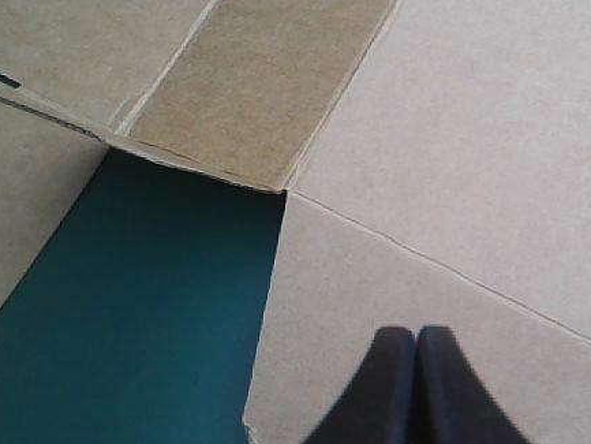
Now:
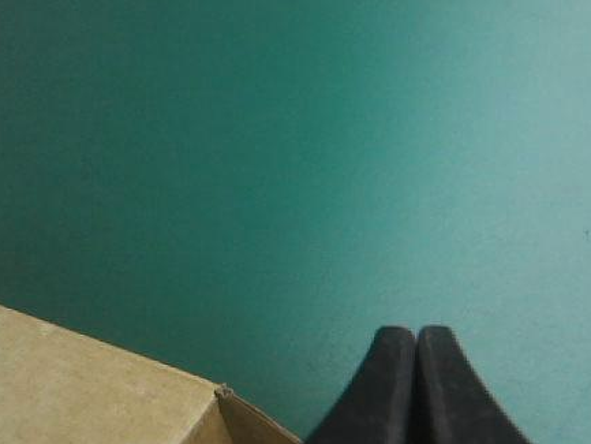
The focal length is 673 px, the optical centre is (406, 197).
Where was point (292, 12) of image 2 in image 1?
out of view
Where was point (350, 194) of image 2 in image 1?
out of view
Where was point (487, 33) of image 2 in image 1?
out of view
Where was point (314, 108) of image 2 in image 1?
out of view
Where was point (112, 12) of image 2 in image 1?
out of view
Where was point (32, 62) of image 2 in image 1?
out of view
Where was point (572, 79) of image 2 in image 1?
out of view
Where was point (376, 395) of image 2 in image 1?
on the gripper
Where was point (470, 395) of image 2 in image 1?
on the gripper
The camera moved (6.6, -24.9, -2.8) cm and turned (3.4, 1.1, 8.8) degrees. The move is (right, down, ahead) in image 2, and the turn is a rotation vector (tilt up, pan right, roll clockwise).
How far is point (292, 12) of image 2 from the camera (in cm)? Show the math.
In image 1: out of view, so can't triangulate
Depth: about 52.7 cm
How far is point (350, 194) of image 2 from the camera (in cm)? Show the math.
In image 1: out of view, so can't triangulate
Depth: about 45.9 cm
